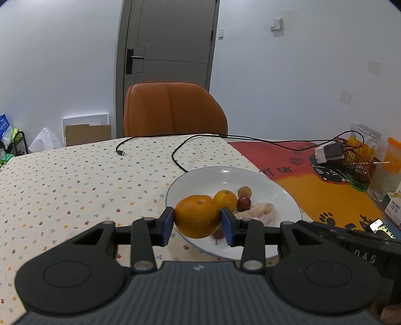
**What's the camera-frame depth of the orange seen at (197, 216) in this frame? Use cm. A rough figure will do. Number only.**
13

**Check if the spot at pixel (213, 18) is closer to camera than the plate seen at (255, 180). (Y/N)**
N.

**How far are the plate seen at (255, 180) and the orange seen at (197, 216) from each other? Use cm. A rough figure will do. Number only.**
23

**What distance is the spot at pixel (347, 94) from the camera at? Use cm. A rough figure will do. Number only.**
56

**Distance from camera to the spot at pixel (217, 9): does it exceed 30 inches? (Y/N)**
Y.

